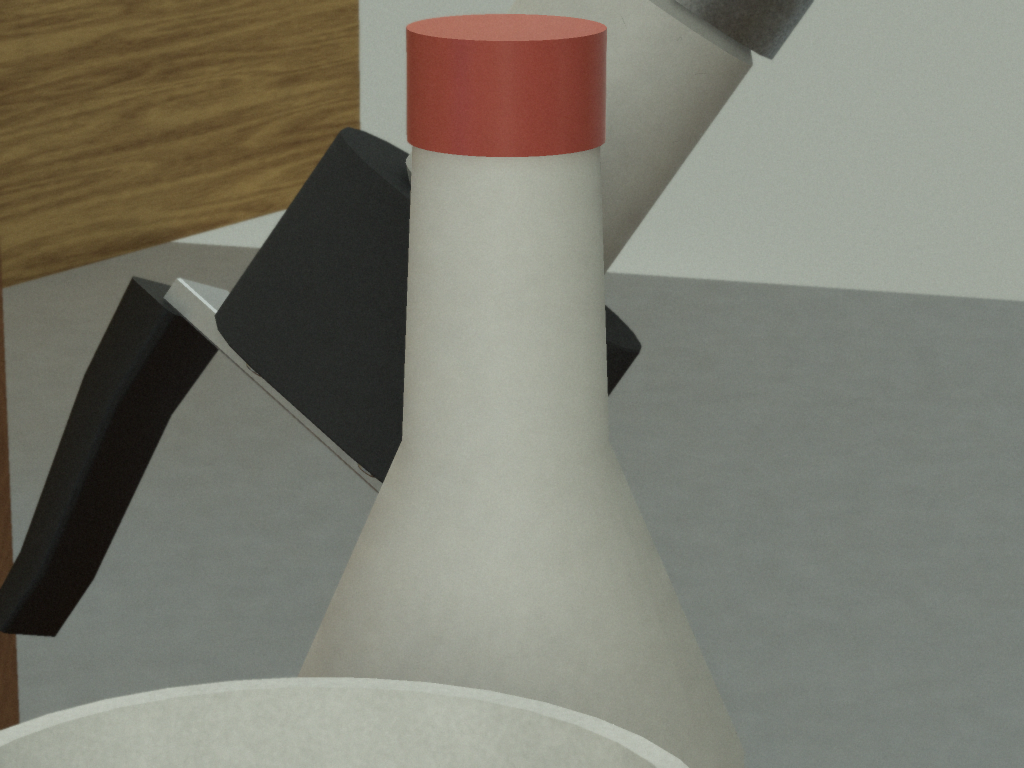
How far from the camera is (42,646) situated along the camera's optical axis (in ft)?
10.46

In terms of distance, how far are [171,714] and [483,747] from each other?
1.29 inches

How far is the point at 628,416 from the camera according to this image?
4.09 m

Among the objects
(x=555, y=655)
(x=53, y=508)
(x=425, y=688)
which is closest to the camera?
(x=425, y=688)

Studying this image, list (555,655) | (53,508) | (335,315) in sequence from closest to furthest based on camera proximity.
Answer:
(555,655), (335,315), (53,508)

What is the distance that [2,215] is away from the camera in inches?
189.85

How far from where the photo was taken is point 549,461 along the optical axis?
0.46 m

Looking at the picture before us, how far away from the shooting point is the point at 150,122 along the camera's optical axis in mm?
5113

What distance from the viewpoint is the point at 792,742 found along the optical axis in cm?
292.4

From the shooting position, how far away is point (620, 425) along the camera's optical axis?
159.41 inches

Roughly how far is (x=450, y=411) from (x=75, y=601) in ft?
0.75

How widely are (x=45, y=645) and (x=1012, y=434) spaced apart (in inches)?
56.12

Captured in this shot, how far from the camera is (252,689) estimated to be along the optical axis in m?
0.32

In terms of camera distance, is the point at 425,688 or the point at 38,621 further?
the point at 38,621

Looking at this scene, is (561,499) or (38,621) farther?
(38,621)

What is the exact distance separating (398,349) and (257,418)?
3.50m

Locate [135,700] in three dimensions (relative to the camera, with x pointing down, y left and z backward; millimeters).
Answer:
(33, 39, -317)

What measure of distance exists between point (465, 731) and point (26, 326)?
4337 millimetres

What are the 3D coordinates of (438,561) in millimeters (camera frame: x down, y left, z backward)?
(27, 11, -456)

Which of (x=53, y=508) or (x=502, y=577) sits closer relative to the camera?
(x=502, y=577)

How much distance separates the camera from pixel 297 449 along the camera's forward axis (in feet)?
12.89

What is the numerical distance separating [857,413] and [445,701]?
3.82 metres

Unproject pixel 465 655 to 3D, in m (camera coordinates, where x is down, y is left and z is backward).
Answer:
(0.040, 0.007, -0.452)
